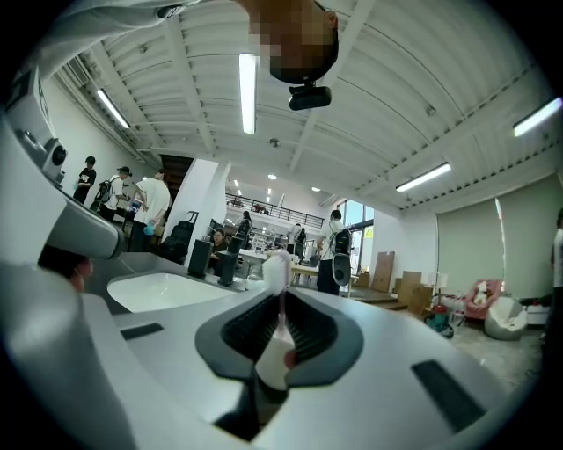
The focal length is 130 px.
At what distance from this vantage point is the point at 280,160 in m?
2.665

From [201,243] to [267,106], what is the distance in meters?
1.960

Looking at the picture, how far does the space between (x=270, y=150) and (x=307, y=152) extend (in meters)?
0.721

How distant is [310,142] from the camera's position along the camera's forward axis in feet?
6.826

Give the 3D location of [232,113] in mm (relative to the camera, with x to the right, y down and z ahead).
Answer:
(-756, -1648, 1595)

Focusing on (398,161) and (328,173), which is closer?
(398,161)

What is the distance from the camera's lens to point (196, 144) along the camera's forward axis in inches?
87.91

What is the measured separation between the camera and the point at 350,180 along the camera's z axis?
292.8cm

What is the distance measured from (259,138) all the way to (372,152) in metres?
2.055

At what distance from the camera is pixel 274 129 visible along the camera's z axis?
74.35 inches

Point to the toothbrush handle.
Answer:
[275,355]

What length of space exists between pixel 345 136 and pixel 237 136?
1.838 meters

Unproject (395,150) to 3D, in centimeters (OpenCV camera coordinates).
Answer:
(196.2, -126.9, 173.7)

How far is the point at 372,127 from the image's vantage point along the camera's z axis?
4.872 feet

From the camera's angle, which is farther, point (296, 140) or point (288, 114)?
point (296, 140)

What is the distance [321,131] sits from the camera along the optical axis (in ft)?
5.892

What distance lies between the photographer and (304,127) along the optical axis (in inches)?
68.92

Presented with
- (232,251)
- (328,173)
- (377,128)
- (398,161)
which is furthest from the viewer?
(328,173)
